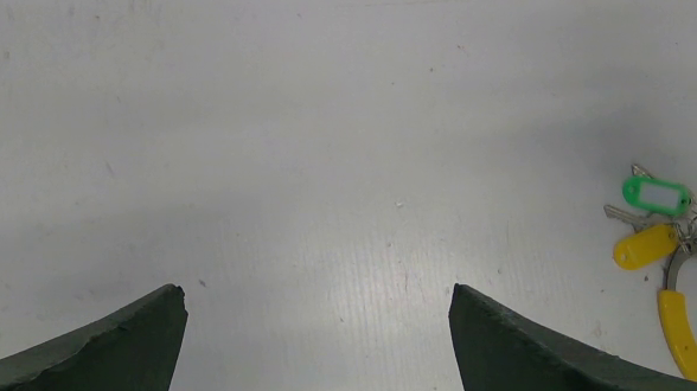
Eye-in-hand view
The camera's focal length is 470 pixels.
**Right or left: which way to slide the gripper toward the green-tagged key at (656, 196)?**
right

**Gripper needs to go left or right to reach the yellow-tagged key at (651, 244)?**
right

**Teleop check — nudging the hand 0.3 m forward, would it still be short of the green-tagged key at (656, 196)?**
no

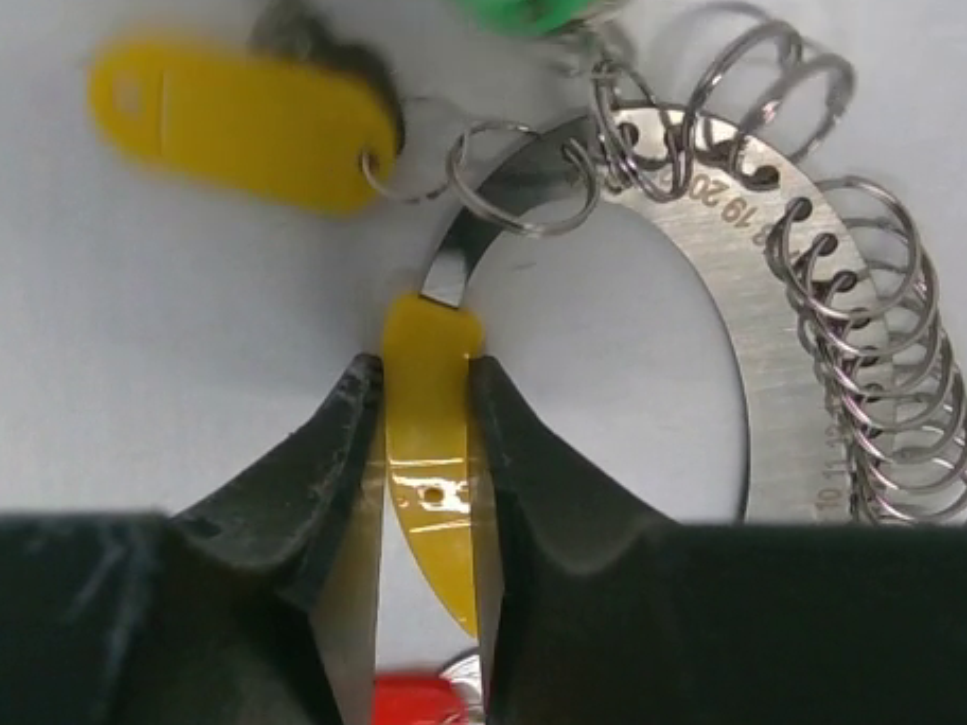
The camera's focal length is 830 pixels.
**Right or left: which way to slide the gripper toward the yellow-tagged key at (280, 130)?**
left

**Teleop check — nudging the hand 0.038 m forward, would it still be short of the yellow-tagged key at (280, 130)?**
no

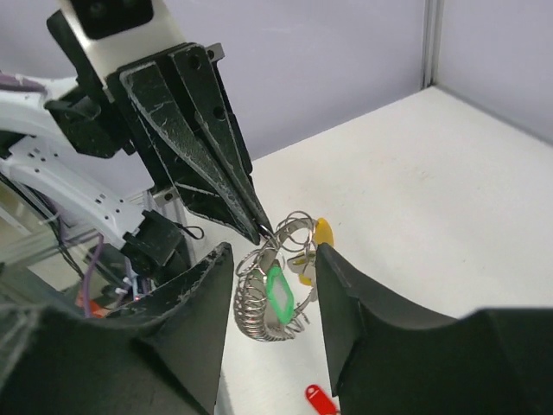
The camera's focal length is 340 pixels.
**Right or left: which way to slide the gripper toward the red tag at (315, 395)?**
right

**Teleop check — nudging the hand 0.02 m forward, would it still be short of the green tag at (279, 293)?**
no

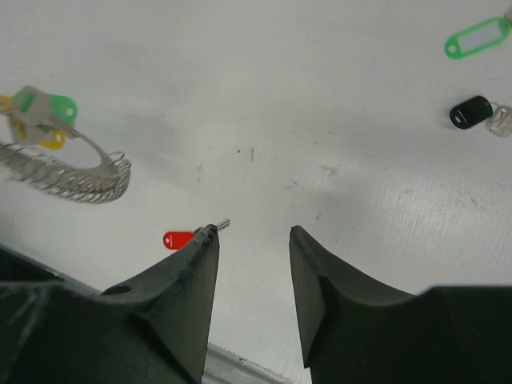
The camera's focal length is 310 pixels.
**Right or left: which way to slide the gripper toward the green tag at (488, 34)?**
right

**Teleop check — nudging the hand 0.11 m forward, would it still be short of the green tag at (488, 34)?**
yes

